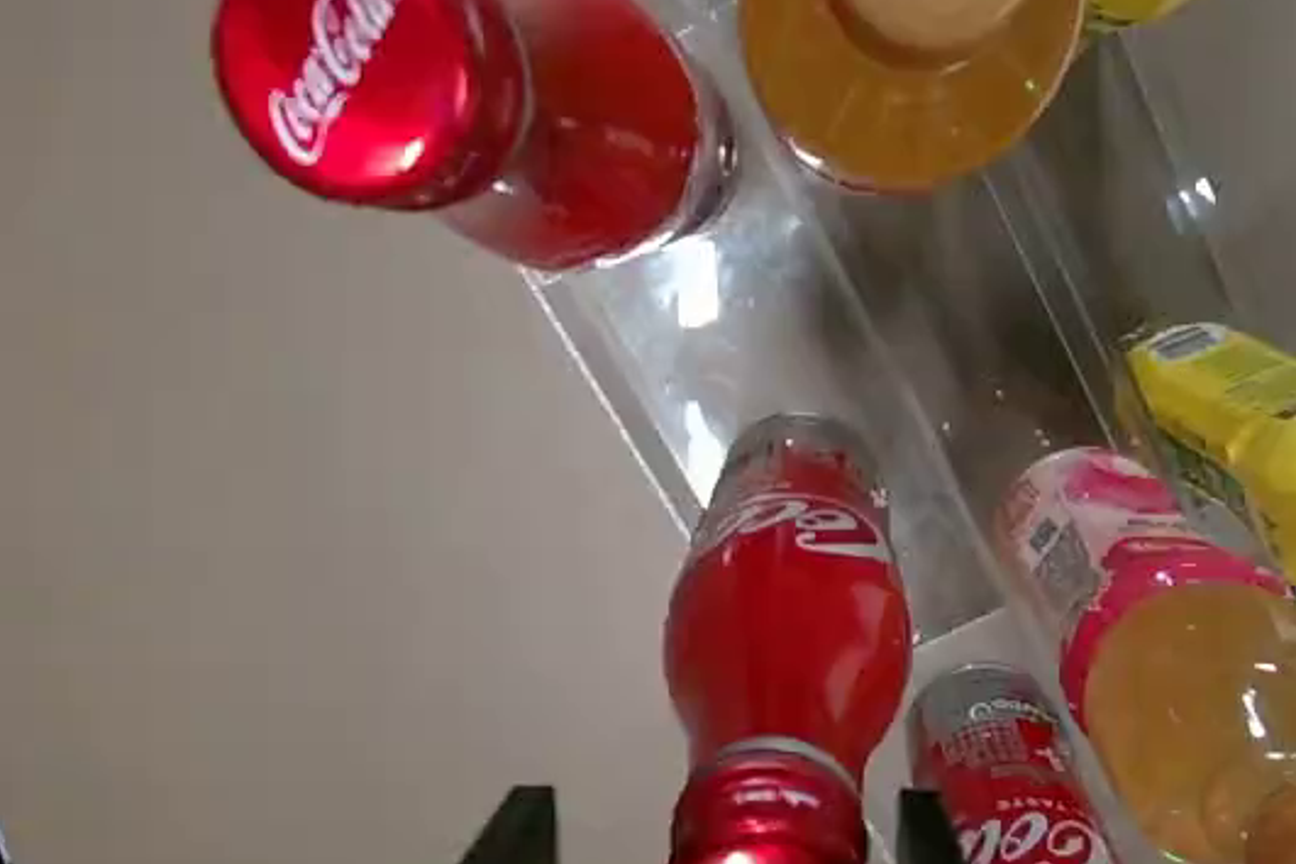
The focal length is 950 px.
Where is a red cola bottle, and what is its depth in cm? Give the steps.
Location: (789, 628)
Edge pixels: (672, 696), (901, 696)
Apparent span = 901 - 672 = 229 px
True span ≈ 4.3 cm
Distance = focal length · true span / apparent span = 950 · 4.3 / 229 = 17.8 cm
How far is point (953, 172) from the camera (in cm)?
17.6
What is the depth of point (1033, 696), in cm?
29.8
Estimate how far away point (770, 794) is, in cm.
13.0
